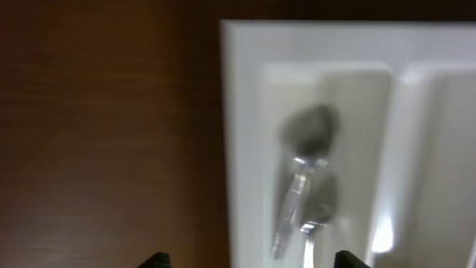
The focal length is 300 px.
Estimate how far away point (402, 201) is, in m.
0.250
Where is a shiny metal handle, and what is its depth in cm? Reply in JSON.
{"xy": [295, 198], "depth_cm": 23.6}
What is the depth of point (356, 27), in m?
0.156
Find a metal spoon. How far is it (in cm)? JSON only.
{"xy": [310, 129], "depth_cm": 21.8}
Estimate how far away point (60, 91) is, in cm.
19.5
